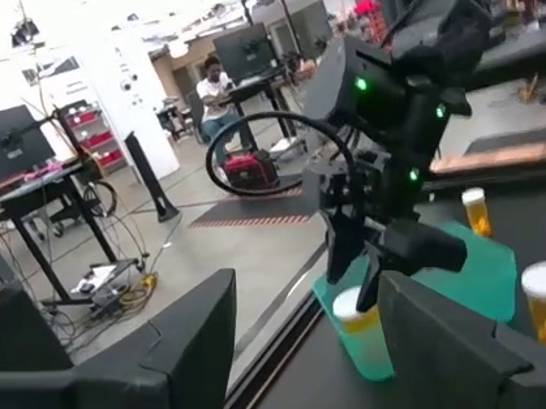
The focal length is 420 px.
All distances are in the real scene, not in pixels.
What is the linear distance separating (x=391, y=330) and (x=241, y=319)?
7.043ft

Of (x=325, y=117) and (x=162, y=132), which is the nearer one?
(x=325, y=117)

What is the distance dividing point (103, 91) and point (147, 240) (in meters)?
1.803

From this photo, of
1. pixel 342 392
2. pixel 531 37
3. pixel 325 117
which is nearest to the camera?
pixel 325 117

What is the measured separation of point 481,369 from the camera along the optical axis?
0.063 metres

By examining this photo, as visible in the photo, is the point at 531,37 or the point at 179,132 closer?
the point at 531,37

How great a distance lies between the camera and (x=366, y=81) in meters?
0.336

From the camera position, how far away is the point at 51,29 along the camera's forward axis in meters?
4.517

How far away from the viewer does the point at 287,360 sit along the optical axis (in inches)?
19.07

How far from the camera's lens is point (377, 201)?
0.366 m

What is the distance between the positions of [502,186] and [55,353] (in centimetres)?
247.5

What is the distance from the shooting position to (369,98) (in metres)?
0.341

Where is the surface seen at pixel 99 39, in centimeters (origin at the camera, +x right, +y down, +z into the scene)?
(-190.8, -181.2, 464.2)

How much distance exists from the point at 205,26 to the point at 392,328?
215.69 inches

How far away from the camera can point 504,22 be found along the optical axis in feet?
3.640

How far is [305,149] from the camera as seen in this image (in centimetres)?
434.6

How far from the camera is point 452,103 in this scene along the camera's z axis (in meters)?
0.371

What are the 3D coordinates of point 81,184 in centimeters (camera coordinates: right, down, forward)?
(-154.8, -16.2, 339.3)

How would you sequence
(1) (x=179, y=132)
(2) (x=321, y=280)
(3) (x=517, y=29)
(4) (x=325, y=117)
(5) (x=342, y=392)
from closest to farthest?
1. (4) (x=325, y=117)
2. (5) (x=342, y=392)
3. (2) (x=321, y=280)
4. (3) (x=517, y=29)
5. (1) (x=179, y=132)

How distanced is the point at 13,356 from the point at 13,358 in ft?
0.043

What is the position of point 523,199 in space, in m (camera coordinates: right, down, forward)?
(0.358, -0.006, 0.603)

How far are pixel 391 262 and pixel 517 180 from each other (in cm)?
39.5

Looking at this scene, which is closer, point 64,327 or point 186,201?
point 64,327
